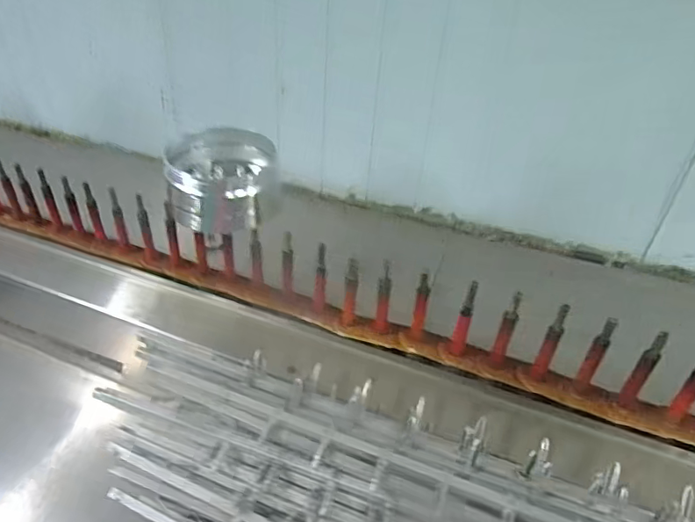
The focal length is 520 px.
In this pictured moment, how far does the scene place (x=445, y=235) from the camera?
3.409ft

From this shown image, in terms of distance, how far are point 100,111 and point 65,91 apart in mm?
105

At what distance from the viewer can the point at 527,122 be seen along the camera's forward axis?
0.931 m

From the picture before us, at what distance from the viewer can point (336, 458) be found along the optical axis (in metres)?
0.583

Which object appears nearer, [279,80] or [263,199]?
[263,199]

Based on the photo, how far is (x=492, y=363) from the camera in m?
0.725

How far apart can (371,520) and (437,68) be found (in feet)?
2.308

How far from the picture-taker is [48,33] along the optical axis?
3.664 ft

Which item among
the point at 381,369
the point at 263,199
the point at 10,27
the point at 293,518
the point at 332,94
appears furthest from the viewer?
the point at 10,27

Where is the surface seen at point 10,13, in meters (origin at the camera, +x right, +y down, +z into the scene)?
(-0.768, -0.563, 1.099)

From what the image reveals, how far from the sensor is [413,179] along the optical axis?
1.043 metres

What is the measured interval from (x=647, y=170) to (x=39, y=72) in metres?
1.286

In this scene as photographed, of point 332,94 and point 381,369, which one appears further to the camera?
point 332,94

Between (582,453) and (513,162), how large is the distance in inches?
19.10

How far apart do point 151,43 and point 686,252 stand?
107.7 centimetres

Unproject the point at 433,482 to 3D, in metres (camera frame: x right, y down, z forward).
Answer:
(0.087, 0.233, 0.563)

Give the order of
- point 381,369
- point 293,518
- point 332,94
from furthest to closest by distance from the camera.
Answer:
point 332,94 > point 381,369 > point 293,518

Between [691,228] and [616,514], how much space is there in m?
0.574

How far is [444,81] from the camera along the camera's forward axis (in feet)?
3.015

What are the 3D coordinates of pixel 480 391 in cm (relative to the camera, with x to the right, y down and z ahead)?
(19.5, 19.7, 81.8)

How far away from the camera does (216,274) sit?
82.5cm

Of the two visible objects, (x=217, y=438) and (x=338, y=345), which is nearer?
(x=217, y=438)

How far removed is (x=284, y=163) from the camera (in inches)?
43.49
